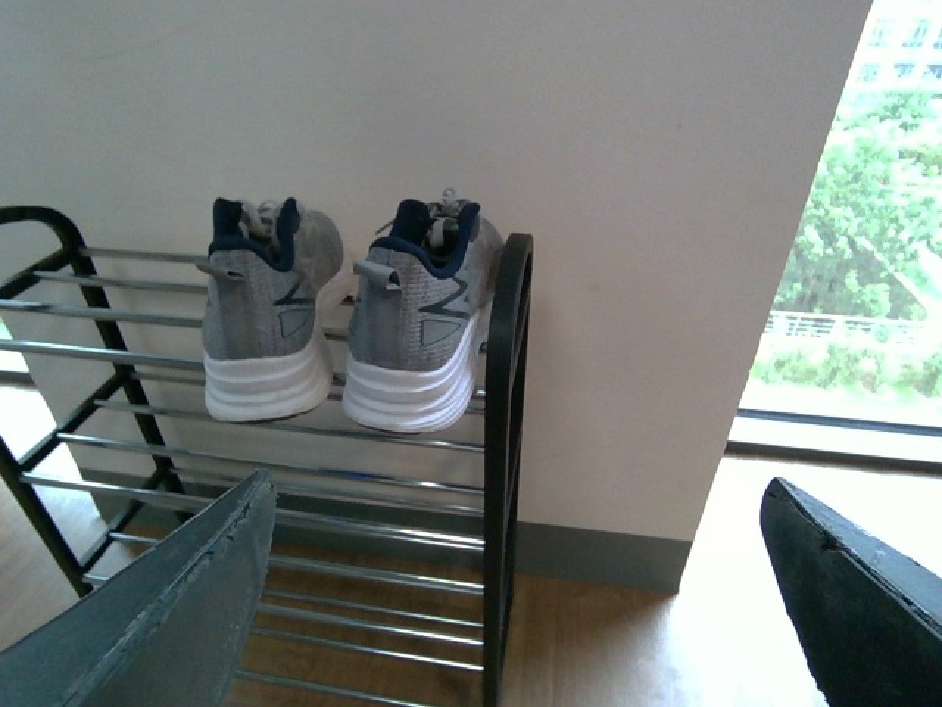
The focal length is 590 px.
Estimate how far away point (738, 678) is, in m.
0.739
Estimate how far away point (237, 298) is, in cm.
35.1
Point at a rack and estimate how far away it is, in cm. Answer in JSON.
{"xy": [390, 585], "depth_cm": 82.4}
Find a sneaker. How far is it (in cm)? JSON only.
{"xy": [420, 320], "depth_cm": 34.7}
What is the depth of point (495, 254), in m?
0.404
